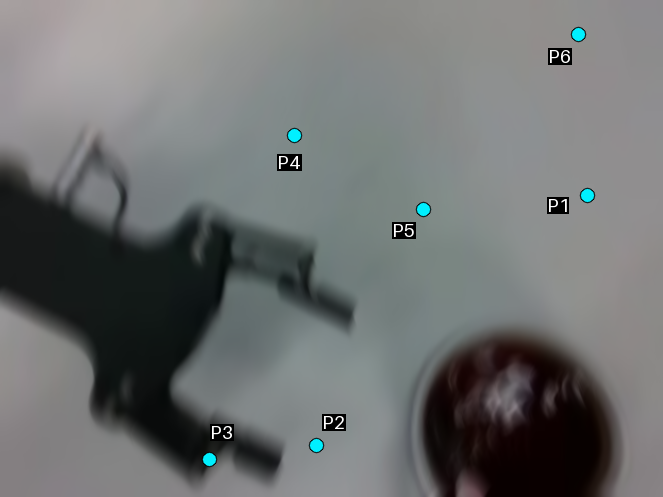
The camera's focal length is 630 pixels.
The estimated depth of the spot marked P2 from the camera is 33 cm.
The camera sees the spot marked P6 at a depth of 36 cm.
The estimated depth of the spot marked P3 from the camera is 25 cm.
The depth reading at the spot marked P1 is 34 cm.
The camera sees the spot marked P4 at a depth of 38 cm.
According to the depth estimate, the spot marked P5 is 35 cm from the camera.
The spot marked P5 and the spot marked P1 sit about 9 cm from each other.
